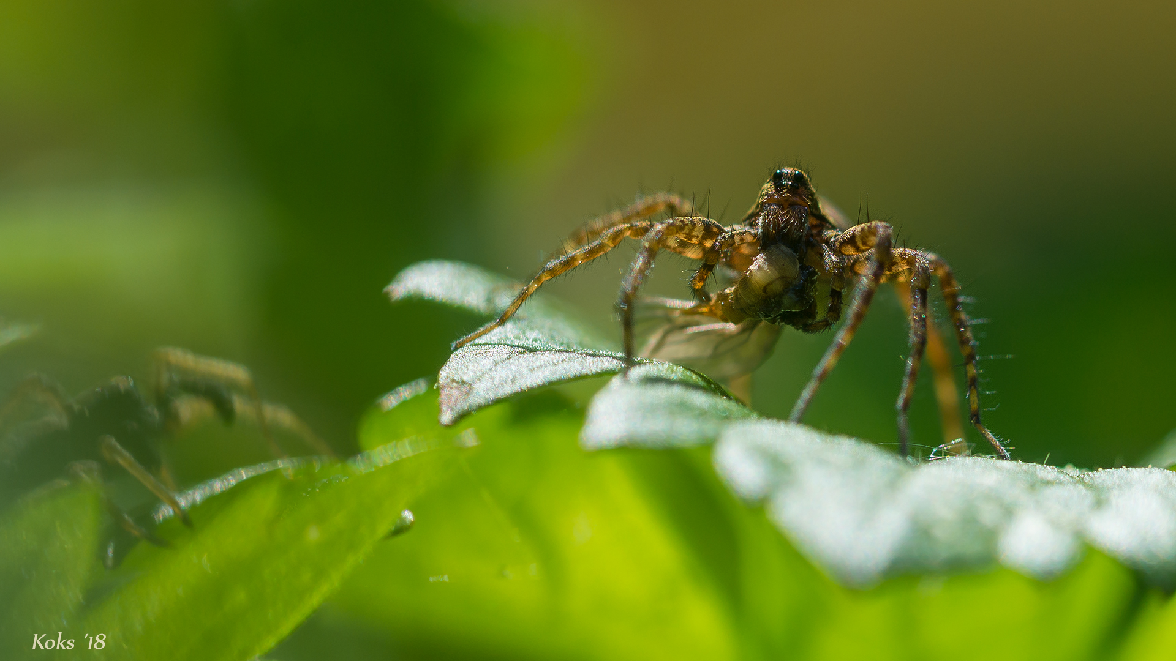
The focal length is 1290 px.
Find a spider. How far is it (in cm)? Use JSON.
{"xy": [773, 285], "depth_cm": 3.9}
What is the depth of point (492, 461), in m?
0.032
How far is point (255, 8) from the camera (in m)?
0.055
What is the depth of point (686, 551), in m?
0.033
